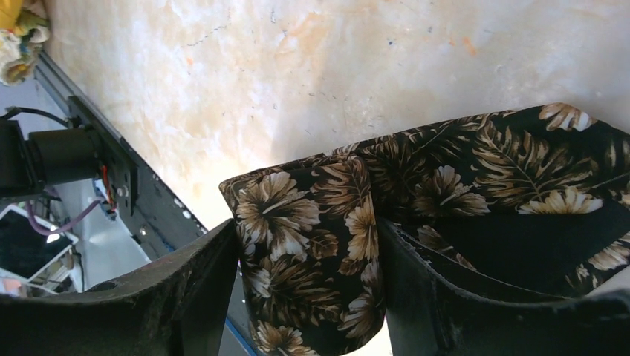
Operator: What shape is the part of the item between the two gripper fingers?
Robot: It is roughly rectangular.
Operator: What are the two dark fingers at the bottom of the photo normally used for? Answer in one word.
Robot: Gripping
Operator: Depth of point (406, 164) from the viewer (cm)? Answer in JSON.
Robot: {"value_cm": 13}
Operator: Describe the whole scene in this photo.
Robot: Two dark gripper fingers are at a piece of black fabric printed with brown and cream leaves and flowers, lying on a pale, mottled surface. Beyond the surface's edge on the left are dark equipment and cables, with a bit of yellow material in the top corner.
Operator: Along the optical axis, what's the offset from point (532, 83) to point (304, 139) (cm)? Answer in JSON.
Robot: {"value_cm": 7}
